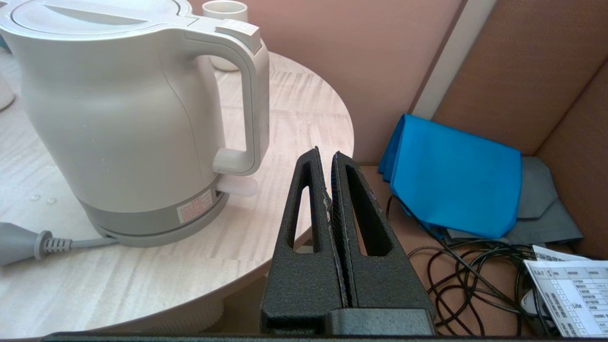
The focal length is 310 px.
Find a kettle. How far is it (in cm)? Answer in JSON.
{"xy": [128, 114], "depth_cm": 18.9}
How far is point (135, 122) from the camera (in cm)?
19.3
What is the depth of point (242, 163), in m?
0.248
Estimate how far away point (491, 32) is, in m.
0.620
